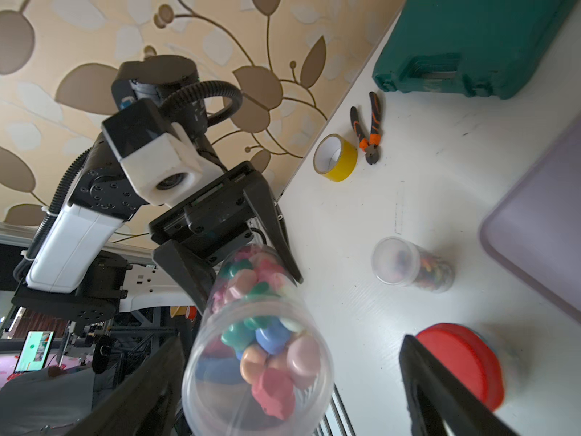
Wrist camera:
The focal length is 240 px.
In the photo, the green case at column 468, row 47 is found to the right of the gripper.
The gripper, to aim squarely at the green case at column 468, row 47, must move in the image up.
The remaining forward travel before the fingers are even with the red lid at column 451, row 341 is 86 millimetres.
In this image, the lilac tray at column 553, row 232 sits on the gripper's right.
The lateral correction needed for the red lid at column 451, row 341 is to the right.
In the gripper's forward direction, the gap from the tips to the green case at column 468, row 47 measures 344 millimetres.
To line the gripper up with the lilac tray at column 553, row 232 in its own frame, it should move 298 millimetres right and 51 millimetres down.
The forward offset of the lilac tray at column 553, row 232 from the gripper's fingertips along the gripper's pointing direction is 174 millimetres.
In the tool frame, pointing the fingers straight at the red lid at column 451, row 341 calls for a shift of 148 millimetres right and 105 millimetres down.
